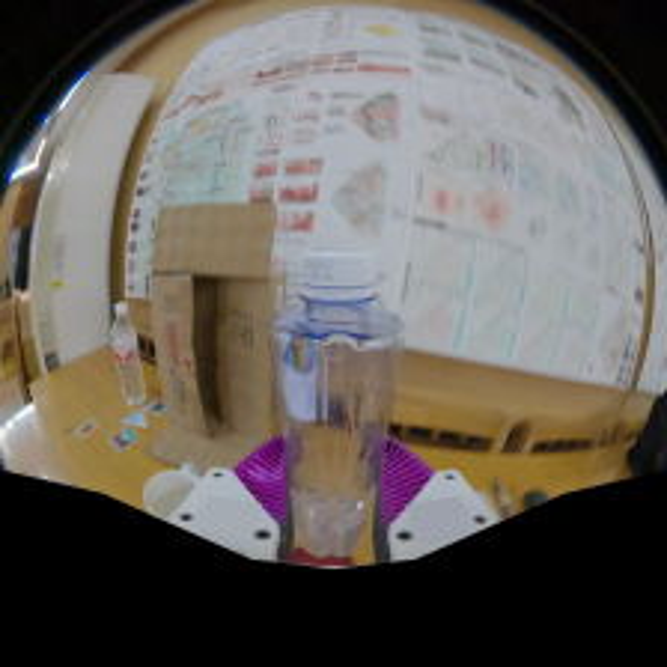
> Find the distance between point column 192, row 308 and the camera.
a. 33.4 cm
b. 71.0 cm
a. 33.4 cm
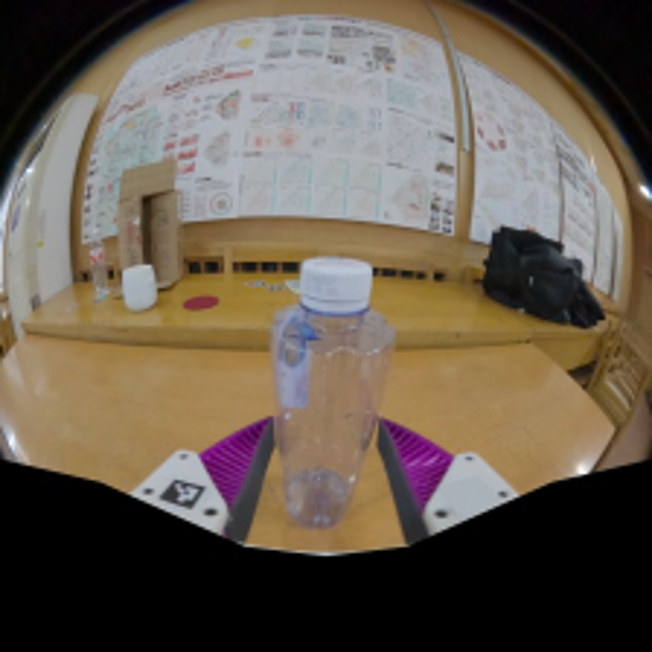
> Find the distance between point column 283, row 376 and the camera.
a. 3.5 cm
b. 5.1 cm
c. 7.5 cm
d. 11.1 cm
d. 11.1 cm
